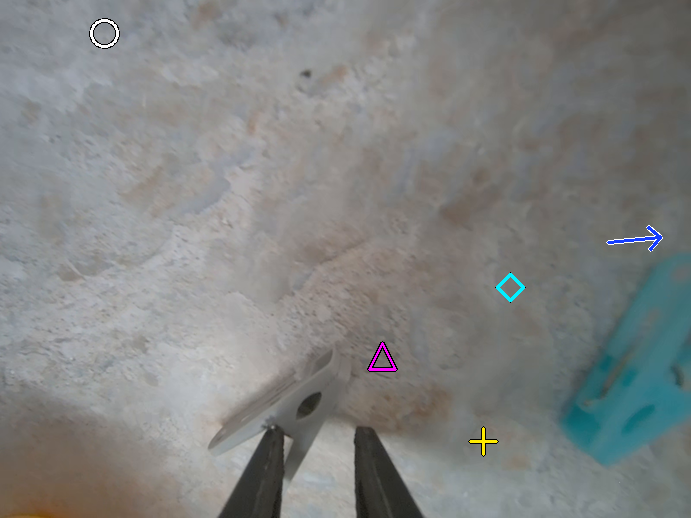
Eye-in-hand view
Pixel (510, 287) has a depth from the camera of 91 millimeters.
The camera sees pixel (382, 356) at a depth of 98 millimeters.
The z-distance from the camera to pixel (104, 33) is 86 millimeters.
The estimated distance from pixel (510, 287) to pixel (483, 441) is 50 millimeters.
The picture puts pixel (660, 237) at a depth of 87 millimeters.
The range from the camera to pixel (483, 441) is 99 millimeters.
